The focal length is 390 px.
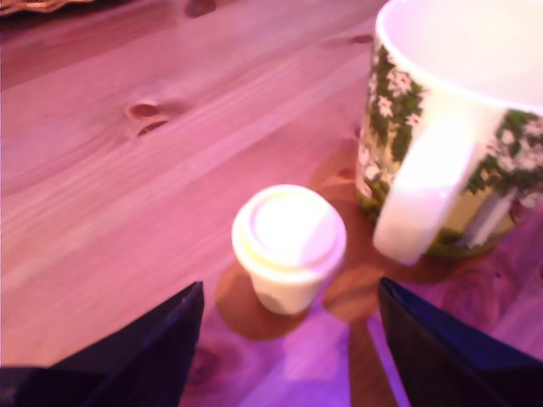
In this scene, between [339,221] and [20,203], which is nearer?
[339,221]

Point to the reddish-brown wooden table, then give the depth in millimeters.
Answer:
(127, 186), 185 millimeters

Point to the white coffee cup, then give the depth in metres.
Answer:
(458,127), 0.110 metres

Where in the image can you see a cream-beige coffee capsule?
(288,242)

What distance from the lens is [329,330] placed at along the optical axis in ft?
0.467

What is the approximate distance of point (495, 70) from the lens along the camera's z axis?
162 millimetres

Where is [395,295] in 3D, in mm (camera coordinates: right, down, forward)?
(37, 27, 115)

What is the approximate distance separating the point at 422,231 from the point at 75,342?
0.123 m

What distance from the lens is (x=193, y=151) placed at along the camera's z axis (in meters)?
0.202

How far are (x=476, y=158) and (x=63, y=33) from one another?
0.938 feet

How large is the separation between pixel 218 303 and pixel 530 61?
0.505 ft

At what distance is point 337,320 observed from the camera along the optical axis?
0.475 feet

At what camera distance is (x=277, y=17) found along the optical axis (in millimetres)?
299

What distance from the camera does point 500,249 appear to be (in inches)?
6.52

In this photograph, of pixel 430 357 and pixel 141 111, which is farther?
pixel 141 111

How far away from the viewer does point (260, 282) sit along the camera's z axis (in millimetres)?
123

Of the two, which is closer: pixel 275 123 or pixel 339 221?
pixel 339 221

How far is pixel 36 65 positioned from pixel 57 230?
14.3 centimetres

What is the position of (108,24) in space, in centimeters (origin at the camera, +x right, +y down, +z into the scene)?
(-12.0, -13.3, 28.7)

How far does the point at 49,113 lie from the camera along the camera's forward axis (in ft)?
0.721
